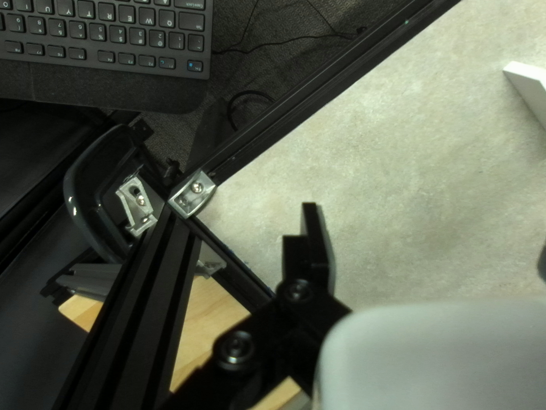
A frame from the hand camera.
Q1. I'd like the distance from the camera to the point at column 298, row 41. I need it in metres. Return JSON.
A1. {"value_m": 1.114}

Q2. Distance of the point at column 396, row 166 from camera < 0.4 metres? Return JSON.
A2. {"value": true}

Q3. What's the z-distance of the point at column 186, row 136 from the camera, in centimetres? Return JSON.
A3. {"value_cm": 123.9}

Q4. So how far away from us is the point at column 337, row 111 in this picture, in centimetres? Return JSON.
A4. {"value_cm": 28.8}

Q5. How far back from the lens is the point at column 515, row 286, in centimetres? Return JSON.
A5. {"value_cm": 37.3}

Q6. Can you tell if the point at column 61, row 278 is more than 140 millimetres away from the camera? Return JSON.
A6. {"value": true}

